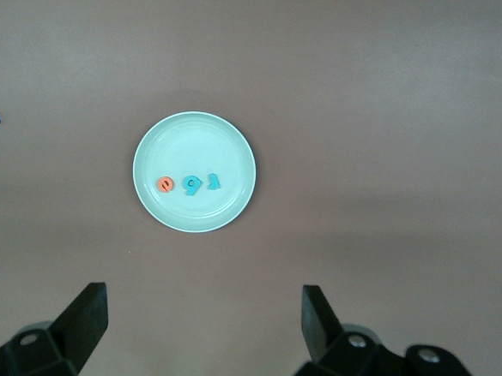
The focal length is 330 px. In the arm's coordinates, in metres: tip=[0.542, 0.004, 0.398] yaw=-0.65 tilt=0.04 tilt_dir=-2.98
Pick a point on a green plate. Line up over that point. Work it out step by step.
Green plate: pixel (193, 140)
Spot straight below the gripper: (227, 173)
Offset right in the image ≈ -0.055 m
Offset up in the image ≈ 0.054 m
Image right, in the arm's axes = (cos(yaw), sin(yaw)) = (cos(-0.65), sin(-0.65)) = (0.796, -0.605)
Image up, in the arm's axes = (-sin(yaw), cos(yaw)) = (0.605, 0.796)
Move = offset right · image right + offset up · image up = -0.055 · (0.796, -0.605) + 0.054 · (0.605, 0.796) = (-0.011, 0.076) m
Goal = tip + move = (0.542, 0.004) + (-0.011, 0.076) = (0.531, 0.080) m
Distance to move = √((-0.011)² + 0.076²) = 0.077 m
Lined up before moving (within 0.02 m)? 0.077 ≥ 0.02, so no
